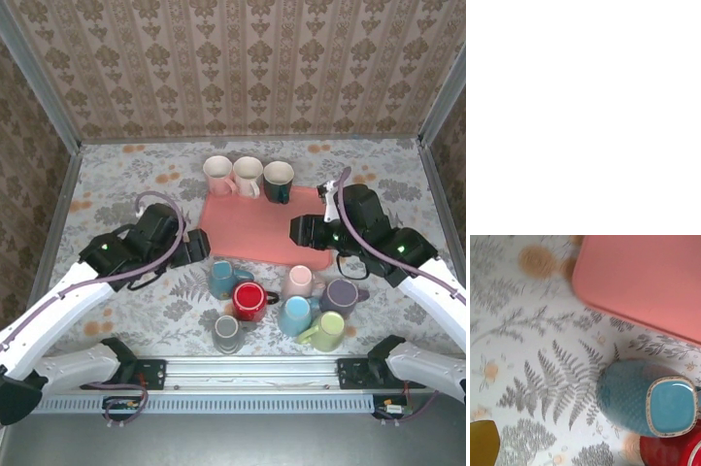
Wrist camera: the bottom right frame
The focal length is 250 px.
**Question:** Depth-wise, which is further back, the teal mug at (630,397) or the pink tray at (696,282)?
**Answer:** The pink tray.

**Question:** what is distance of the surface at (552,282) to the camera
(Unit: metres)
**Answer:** Roughly 0.288 metres.

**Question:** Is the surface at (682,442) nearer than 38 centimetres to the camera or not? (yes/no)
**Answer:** Yes.

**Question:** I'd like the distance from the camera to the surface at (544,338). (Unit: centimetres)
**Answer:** Roughly 28.5 centimetres.

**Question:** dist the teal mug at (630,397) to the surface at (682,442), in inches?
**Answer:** Roughly 3.0 inches.

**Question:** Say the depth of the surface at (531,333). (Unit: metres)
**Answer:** Roughly 0.282 metres.

